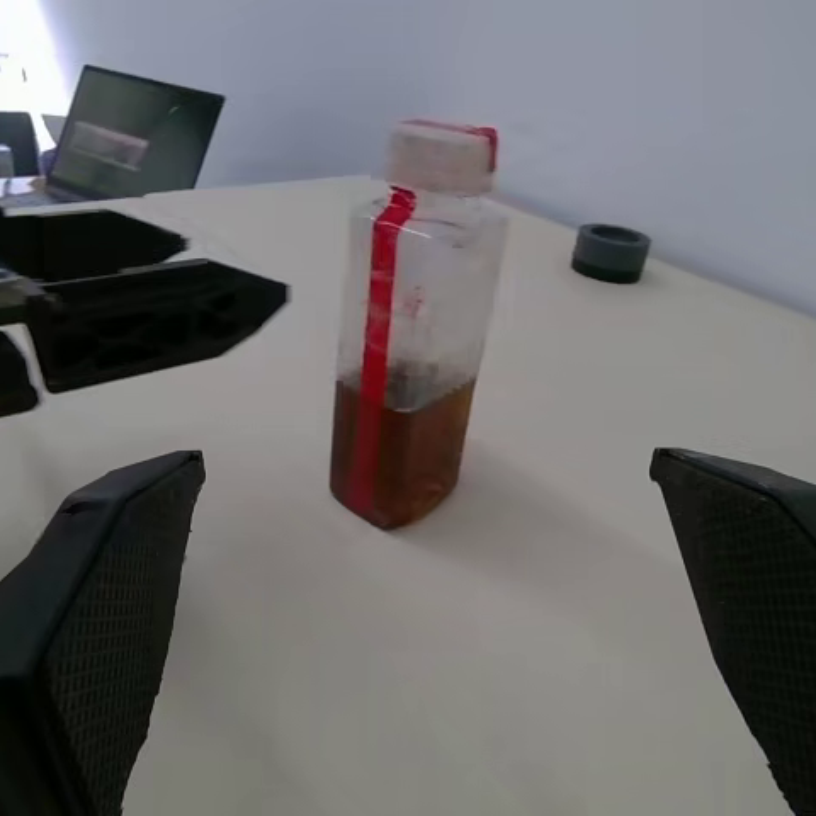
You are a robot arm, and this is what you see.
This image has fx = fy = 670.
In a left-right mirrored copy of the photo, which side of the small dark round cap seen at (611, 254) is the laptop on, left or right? Right.
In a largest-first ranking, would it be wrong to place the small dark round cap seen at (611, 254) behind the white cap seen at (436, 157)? Yes.
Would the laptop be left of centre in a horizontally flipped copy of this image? No.
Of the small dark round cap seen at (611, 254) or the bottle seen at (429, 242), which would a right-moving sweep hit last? The small dark round cap.
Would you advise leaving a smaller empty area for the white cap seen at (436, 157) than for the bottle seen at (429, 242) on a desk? Yes.
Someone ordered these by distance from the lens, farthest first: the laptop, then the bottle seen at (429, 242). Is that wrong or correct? Correct.
